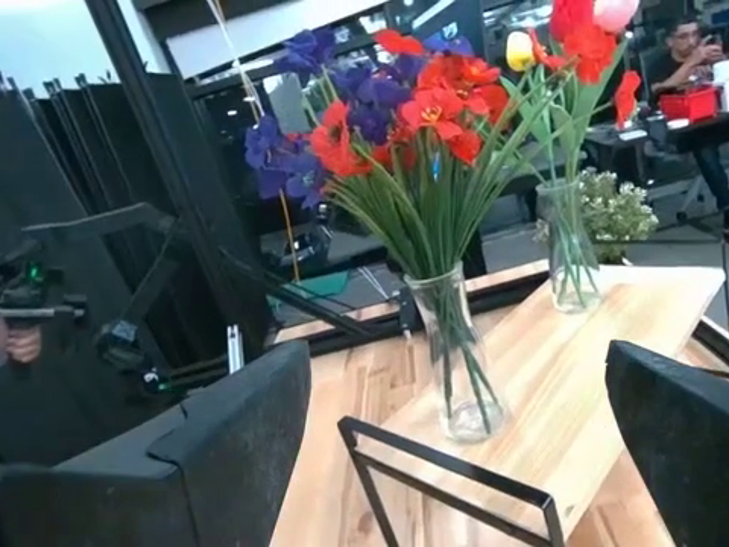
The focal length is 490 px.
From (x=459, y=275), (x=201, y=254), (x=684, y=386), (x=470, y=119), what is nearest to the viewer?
(x=684, y=386)

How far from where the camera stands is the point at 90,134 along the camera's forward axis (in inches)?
104.03

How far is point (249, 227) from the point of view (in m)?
3.710

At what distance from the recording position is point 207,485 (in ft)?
0.217

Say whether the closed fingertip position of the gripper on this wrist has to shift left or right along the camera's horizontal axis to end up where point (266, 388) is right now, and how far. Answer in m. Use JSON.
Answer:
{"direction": "left", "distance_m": 0.039}

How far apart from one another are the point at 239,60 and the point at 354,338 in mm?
3046

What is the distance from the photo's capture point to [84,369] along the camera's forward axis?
2.496 metres

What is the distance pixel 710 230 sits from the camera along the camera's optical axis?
273.1 cm

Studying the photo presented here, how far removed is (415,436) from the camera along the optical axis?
1.389ft

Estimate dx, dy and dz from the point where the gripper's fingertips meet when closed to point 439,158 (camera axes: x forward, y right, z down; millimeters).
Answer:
(216, 28, -95)

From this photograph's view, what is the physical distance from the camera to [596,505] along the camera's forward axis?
463 millimetres

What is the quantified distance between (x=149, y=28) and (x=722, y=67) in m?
3.354

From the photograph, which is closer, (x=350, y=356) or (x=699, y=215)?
(x=350, y=356)

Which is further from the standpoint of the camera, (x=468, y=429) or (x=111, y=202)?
(x=111, y=202)

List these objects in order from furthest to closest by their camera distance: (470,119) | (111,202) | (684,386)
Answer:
(111,202)
(470,119)
(684,386)

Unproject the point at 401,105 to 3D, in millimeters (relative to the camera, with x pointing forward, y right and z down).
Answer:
(300, 23, -103)

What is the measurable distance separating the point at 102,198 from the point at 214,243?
6.811 feet

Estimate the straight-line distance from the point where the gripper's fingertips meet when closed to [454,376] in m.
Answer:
0.295

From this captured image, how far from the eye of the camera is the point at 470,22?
1255 mm

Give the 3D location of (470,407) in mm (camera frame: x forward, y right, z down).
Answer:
(390, 86, 109)

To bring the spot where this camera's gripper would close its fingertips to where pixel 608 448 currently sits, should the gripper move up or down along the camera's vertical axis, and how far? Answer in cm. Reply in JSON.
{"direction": "down", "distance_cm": 10.9}

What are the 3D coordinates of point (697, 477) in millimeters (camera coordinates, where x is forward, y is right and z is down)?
(71, 52, 32)

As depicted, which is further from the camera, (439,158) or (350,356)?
(350,356)

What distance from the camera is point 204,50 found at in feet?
11.482

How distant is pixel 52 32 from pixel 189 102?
760 millimetres

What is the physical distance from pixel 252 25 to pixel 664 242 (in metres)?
3.007

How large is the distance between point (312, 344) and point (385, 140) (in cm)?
73.4
